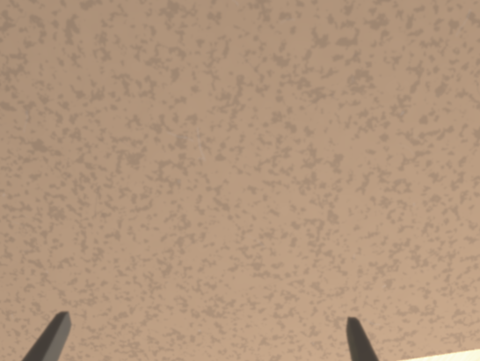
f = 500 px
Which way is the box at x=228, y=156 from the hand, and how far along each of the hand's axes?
Move 0.3 centimetres right, 2.4 centimetres up and 3.8 centimetres forward.
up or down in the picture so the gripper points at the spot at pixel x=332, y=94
Direction: up.
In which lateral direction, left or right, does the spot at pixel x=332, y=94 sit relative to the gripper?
Right for the spot at pixel x=332, y=94.
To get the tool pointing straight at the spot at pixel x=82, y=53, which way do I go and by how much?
Correction is 3.3 centimetres left and 5.3 centimetres up.
